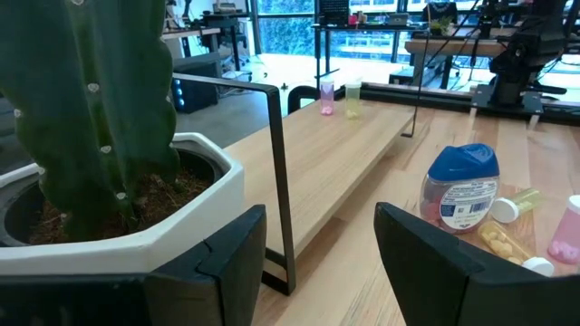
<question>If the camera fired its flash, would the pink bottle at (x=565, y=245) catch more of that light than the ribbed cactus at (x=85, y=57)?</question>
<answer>no</answer>
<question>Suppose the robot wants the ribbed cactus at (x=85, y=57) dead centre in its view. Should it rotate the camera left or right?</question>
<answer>left</answer>
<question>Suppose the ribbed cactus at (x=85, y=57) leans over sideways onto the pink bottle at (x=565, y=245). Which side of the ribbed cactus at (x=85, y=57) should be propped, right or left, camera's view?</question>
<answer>right</answer>
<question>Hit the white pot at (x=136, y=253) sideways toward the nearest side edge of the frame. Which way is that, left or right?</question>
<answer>left</answer>
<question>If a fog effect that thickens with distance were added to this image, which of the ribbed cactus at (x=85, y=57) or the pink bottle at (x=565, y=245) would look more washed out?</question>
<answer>the pink bottle</answer>
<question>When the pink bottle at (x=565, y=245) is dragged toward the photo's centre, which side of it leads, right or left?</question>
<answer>left</answer>
